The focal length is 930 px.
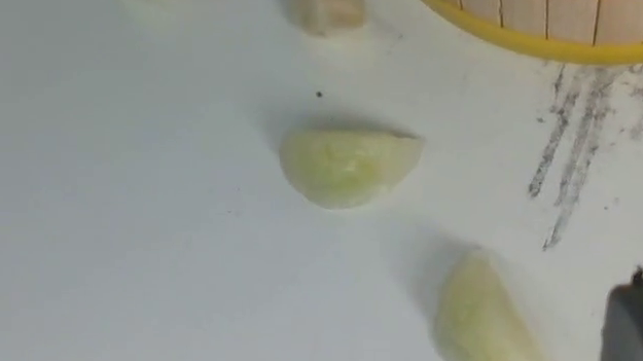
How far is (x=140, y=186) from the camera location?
0.411 meters

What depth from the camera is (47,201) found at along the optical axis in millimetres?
419

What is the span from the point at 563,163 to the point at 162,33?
0.195 m

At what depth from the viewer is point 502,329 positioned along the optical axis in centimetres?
33.3

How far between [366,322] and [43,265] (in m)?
0.146

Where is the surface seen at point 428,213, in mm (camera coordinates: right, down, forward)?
(43, 13, 377)

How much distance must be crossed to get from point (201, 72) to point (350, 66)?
0.230 ft

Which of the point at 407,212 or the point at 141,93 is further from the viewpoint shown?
the point at 141,93

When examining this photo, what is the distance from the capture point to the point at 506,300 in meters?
0.340

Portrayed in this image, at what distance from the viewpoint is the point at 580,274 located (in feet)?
1.166

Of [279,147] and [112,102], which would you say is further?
[112,102]

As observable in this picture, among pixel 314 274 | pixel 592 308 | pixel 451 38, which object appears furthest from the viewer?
pixel 451 38

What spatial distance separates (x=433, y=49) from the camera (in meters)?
0.404

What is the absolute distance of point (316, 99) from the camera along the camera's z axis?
40.8 centimetres

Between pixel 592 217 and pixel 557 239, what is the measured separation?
0.016 meters

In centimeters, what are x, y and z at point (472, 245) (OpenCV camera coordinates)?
(5.9, 2.5, 36.9)

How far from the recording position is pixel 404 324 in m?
0.363

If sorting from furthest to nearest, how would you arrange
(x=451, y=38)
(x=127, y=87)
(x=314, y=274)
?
(x=127, y=87) > (x=451, y=38) > (x=314, y=274)

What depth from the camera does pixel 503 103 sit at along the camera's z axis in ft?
1.272

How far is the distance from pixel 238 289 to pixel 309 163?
0.195 ft

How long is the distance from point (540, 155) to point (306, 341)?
0.119 m

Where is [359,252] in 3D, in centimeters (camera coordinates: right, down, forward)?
(1.5, 2.9, 37.7)
